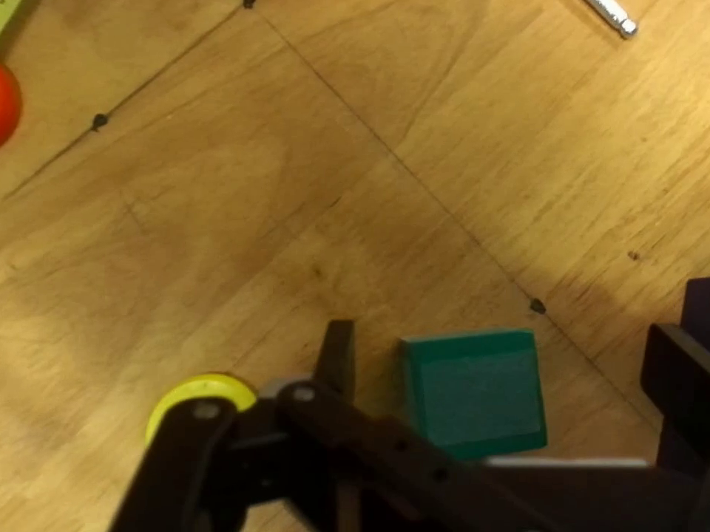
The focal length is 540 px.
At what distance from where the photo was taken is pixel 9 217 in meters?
0.19

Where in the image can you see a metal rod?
[612, 17]

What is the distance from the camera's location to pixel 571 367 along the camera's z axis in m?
0.19

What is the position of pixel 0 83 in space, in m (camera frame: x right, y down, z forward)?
(-0.114, -0.059, 0.187)

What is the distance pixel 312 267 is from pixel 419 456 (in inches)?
4.43

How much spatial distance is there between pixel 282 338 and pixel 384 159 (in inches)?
2.89

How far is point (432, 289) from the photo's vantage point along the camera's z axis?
0.19 metres

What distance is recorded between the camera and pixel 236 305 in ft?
0.63

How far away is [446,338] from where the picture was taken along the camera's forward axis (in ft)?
0.55

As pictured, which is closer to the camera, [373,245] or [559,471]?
[559,471]

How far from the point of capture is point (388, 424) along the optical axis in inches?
3.81

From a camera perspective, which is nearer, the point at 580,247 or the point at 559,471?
the point at 559,471

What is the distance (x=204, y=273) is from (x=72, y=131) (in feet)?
0.22

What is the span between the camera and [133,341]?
18.9 cm

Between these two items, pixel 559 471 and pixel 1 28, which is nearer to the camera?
pixel 559 471

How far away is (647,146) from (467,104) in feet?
0.23

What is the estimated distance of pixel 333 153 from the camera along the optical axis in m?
0.20

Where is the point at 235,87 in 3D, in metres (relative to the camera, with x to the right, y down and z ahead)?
(-0.042, -0.063, 0.197)
